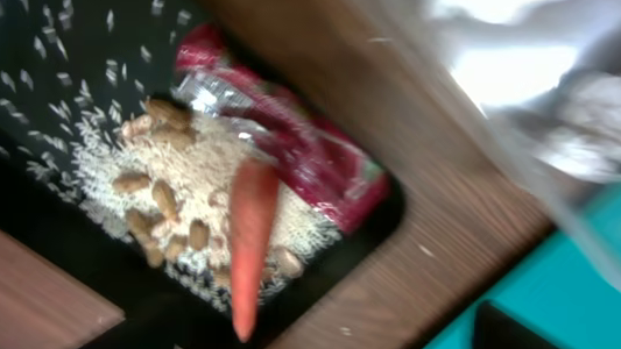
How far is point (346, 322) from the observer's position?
282 mm

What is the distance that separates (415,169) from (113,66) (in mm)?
193

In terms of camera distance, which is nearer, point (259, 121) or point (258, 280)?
point (259, 121)

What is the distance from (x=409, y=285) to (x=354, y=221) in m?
0.080

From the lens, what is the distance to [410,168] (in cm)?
23.5

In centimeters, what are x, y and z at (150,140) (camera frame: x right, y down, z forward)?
(-10.0, -2.1, 24.1)

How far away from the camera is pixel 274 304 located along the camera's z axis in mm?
274

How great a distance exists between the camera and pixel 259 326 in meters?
0.267

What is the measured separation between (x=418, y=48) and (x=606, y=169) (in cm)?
11.1

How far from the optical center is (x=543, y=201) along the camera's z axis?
231 mm

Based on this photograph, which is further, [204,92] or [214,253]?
[214,253]

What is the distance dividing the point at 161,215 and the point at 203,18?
0.130 meters

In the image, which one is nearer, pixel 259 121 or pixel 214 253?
pixel 259 121

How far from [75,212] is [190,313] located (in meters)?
0.108

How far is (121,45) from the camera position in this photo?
22.6 cm

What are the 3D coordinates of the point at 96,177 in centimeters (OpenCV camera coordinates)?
(-14.3, 0.2, 25.7)

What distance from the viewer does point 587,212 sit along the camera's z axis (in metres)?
0.228

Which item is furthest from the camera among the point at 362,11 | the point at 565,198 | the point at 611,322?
the point at 611,322

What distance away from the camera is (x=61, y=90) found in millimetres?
240

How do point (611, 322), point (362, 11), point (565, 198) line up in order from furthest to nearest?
1. point (611, 322)
2. point (565, 198)
3. point (362, 11)

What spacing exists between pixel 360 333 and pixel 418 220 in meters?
0.104

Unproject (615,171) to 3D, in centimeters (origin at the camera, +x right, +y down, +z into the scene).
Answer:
(14.5, -0.1, 17.2)

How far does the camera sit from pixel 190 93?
0.230 m
